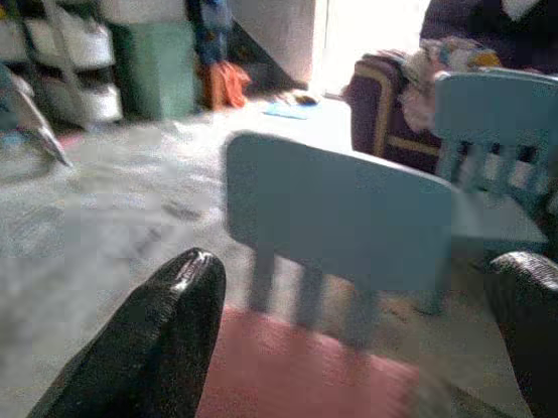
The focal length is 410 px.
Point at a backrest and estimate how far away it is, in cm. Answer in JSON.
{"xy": [347, 216], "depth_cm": 61.5}
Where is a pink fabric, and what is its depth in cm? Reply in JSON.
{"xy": [303, 408], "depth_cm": 56.4}
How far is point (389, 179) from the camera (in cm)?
57.8
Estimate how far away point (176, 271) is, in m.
0.09
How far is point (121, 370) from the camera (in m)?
0.06
